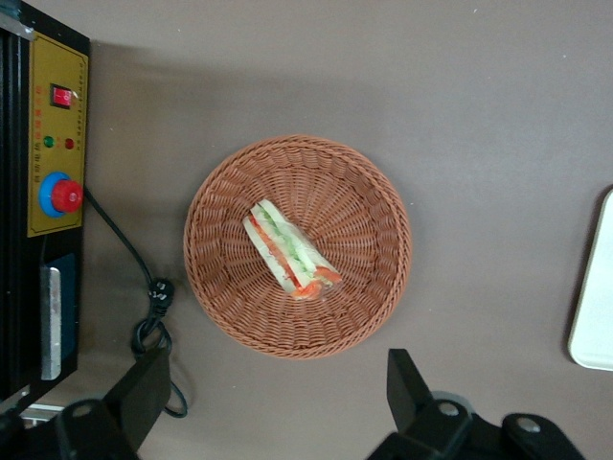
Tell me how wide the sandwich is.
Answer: 57 mm
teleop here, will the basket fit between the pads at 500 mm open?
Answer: yes
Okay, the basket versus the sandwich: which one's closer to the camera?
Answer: the sandwich
